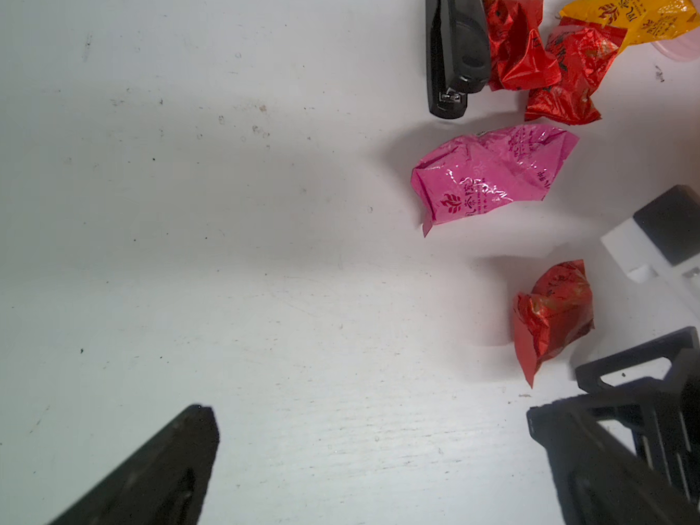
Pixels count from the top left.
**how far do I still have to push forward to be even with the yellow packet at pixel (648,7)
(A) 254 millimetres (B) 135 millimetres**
(A) 254 millimetres

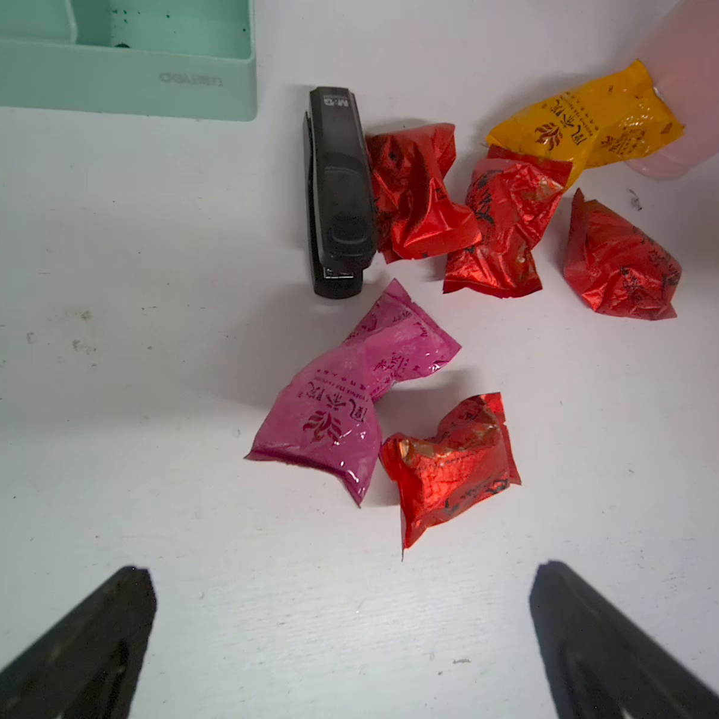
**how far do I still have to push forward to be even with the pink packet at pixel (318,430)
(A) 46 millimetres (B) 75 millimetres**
(B) 75 millimetres

